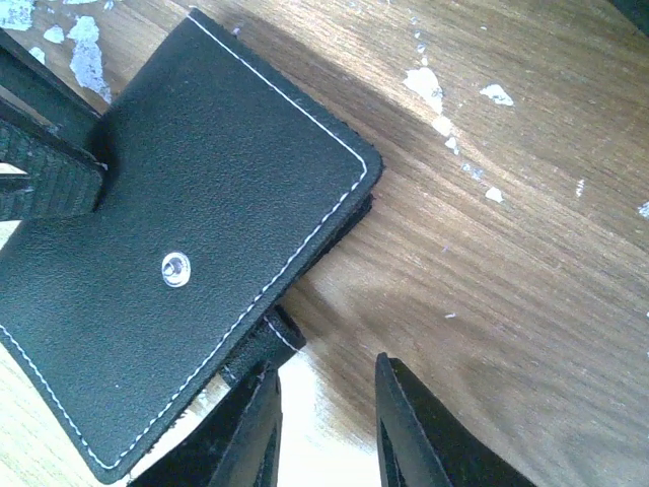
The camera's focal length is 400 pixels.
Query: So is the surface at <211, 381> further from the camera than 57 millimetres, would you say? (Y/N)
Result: Y
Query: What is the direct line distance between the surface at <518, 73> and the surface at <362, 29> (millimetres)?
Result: 44
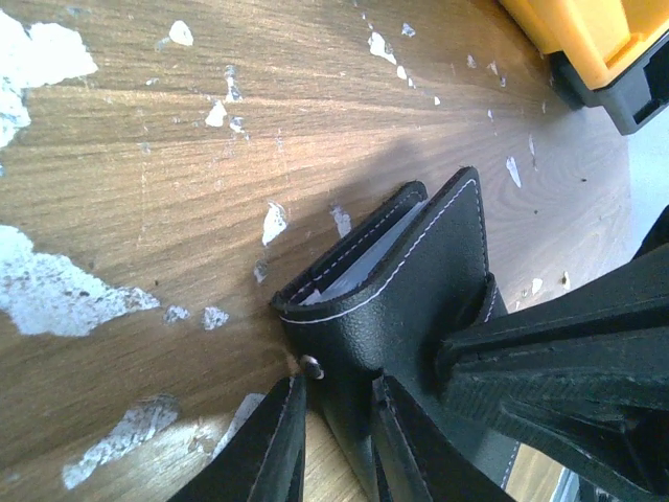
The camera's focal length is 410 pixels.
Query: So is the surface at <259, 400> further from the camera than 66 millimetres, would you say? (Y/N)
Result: Y
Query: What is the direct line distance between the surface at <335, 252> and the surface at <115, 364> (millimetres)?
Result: 56
